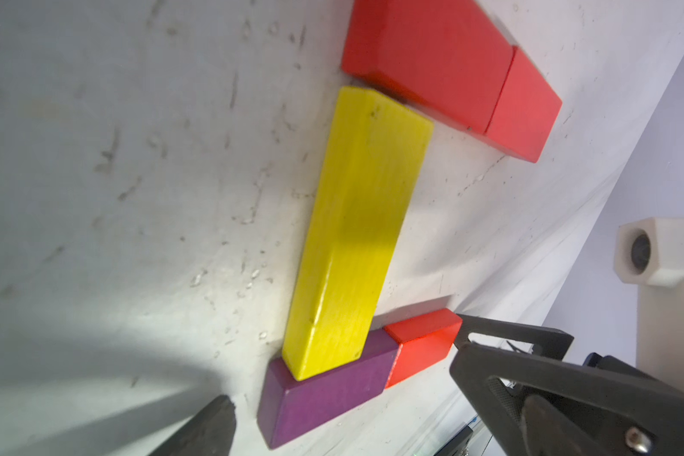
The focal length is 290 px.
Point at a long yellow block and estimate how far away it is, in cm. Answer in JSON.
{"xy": [381, 135], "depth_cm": 8.0}
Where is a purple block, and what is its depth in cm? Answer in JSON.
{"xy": [298, 405], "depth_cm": 10.7}
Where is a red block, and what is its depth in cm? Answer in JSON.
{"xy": [424, 335], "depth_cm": 15.3}
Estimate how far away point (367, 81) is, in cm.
8.0
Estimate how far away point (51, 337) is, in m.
0.061
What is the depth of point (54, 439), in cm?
7.0
